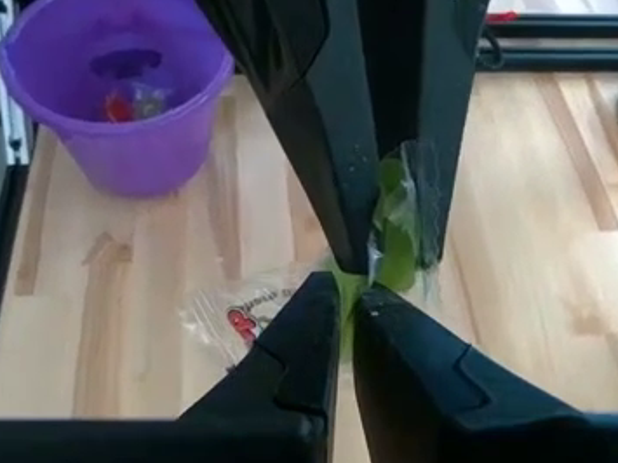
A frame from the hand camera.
### the depth at the surface at x=105, y=355?
[A] 425 mm
[B] 228 mm
[C] 793 mm
A

### In the actual world, the surface at x=39, y=204 is how far from the green candy at x=390, y=230?
[A] 947 mm
[B] 458 mm
B

### Guess how far the green candy at x=390, y=230 is from the lens.
[A] 98 mm
[B] 20 mm
[C] 58 mm
[D] 34 mm
A

### Is distance camera to the surface at x=136, y=7 smaller than 300 mm?
[A] No
[B] Yes
A

### Let me know the depth of the surface at x=557, y=105.
[A] 597 mm
[B] 165 mm
[C] 314 mm
A

### What margin of depth does the surface at x=497, y=265 have over the surface at x=216, y=80?
[A] 100 mm
[B] 211 mm
[C] 23 mm
[D] 48 mm
A

